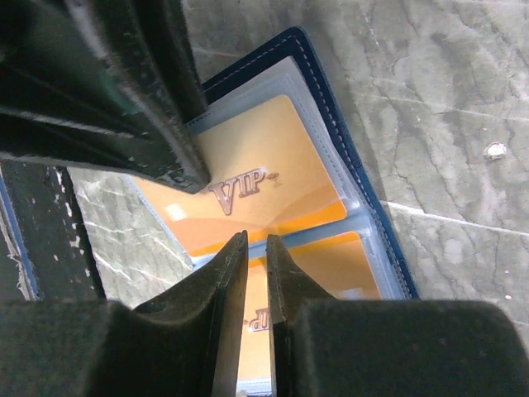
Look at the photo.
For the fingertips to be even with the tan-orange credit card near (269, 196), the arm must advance 13 mm.
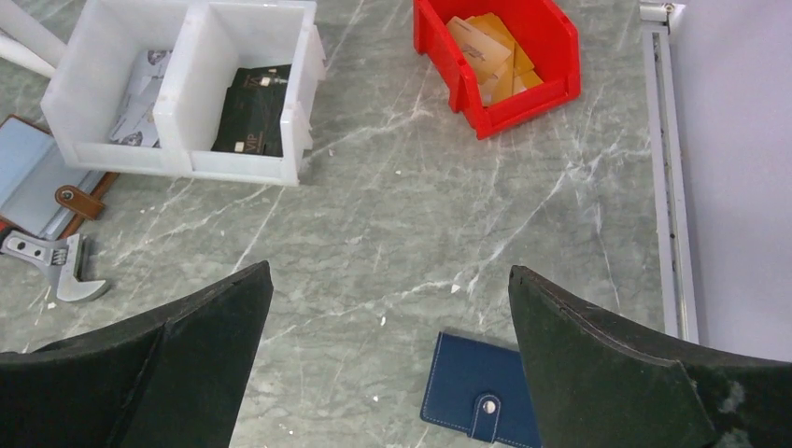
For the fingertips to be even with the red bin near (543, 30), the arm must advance 345 mm.
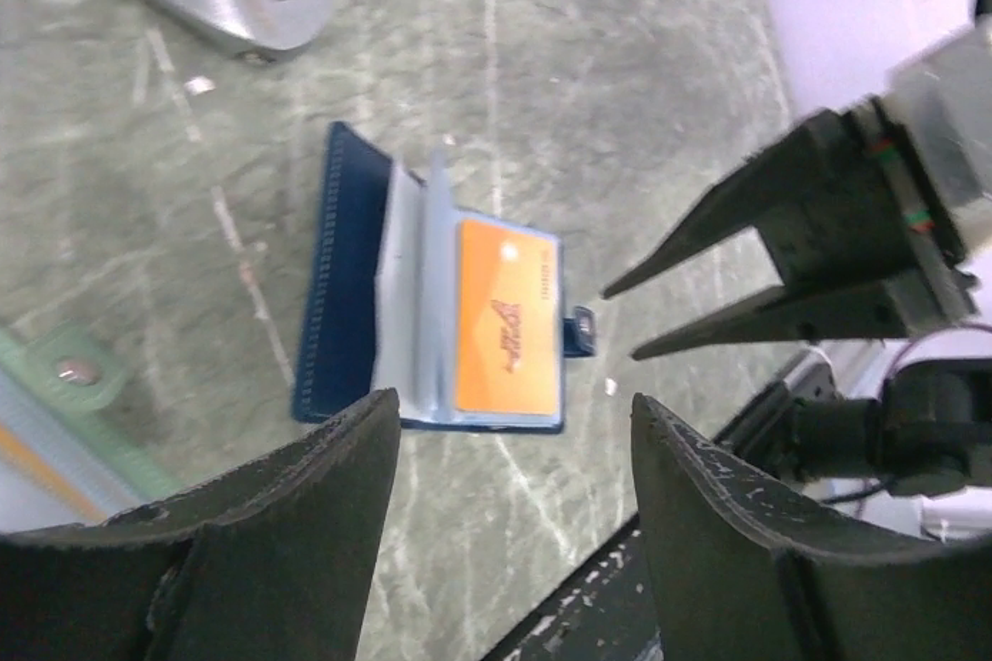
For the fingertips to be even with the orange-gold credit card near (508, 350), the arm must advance 90 mm.
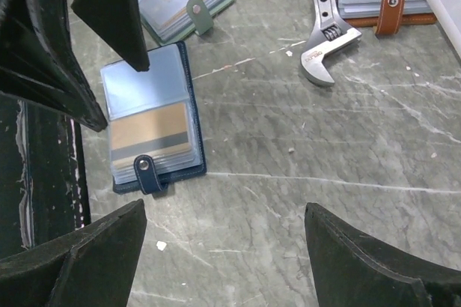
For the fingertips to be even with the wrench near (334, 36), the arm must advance 242 mm.
